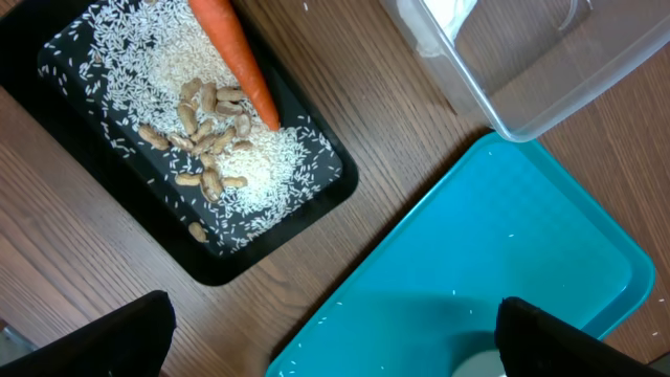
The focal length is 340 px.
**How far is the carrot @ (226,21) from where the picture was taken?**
27.3 centimeters

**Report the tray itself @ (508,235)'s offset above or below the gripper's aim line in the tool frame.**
down 14.2 centimeters

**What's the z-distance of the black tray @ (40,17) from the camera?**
27.5 centimeters

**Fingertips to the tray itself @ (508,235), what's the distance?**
34.6 centimeters

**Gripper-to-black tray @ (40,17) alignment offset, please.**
left 24.1 centimeters, up 7.7 centimeters

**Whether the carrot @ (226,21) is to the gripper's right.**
nope

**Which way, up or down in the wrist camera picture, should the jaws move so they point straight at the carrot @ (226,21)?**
up

